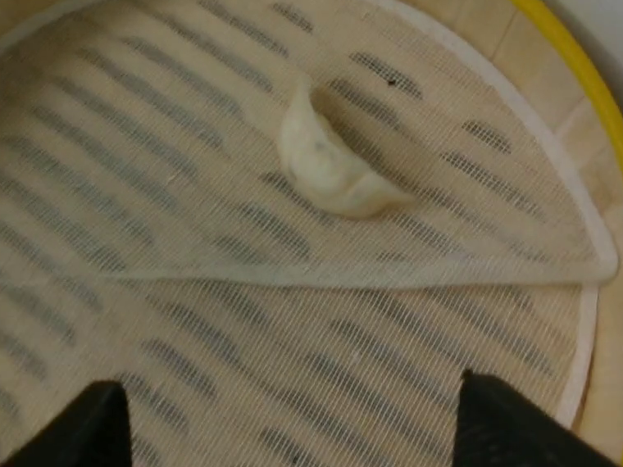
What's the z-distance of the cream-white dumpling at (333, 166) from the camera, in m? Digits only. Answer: 0.276
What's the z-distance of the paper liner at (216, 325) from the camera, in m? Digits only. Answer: 0.263
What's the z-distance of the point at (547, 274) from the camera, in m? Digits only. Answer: 0.266
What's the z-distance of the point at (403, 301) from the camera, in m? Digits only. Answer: 0.267
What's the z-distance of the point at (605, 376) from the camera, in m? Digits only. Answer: 0.254
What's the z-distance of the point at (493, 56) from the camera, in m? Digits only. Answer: 0.286
